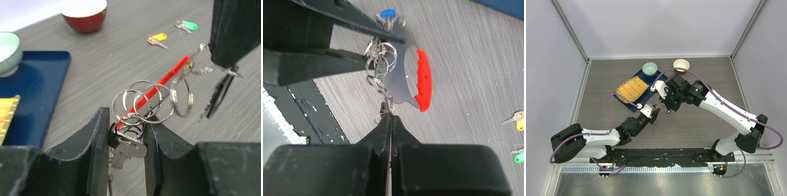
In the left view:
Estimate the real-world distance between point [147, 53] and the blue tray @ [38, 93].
Just about 24.2 cm.
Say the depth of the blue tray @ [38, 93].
That's 38.8 cm.
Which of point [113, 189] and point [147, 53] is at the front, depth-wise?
Point [113, 189], by the look of it.
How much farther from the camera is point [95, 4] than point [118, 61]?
Point [95, 4] is 7.5 cm farther back.
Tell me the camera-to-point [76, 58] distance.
It's about 45.4 cm away.
